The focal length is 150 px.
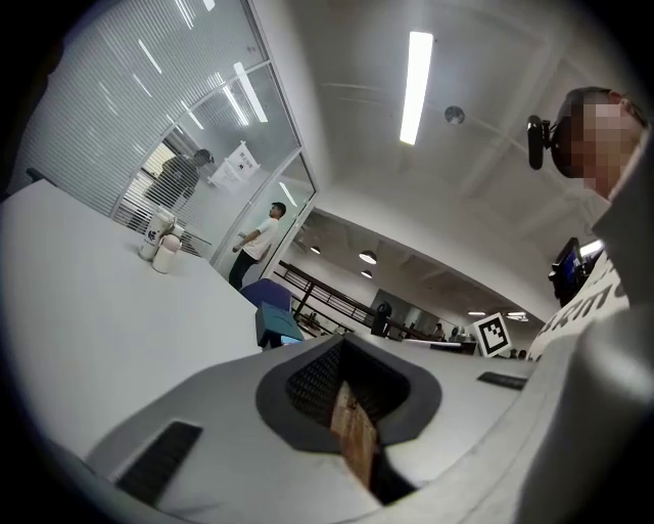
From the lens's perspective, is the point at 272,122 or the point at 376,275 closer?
the point at 272,122

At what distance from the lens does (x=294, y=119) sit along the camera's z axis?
1378 millimetres

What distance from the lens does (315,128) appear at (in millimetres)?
1732

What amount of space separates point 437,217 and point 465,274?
1.10m

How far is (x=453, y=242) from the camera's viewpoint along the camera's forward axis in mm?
2230

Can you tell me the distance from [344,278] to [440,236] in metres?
3.44

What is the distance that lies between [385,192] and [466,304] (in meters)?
5.19

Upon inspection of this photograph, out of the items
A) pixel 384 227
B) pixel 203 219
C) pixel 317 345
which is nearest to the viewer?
pixel 317 345

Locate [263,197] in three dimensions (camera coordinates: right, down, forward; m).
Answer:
(-0.811, -0.756, 1.672)

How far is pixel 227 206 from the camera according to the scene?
132.2 cm

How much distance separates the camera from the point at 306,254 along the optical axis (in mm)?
5648

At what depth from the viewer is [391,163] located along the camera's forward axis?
2.58m

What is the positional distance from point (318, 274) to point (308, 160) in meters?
3.92

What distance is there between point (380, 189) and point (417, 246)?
4.155ft

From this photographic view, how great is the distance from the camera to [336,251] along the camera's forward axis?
5.55m

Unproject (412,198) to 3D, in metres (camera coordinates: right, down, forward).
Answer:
(1.513, -1.168, 2.575)

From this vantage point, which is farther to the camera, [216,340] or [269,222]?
[269,222]

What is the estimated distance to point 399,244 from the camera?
2425mm

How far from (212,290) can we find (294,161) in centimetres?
197.2

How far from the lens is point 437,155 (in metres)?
2.00

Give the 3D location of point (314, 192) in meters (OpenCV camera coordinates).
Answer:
(-0.308, -1.218, 2.634)

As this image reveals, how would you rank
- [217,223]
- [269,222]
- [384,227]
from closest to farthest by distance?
[217,223]
[269,222]
[384,227]

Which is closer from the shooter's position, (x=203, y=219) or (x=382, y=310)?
(x=203, y=219)
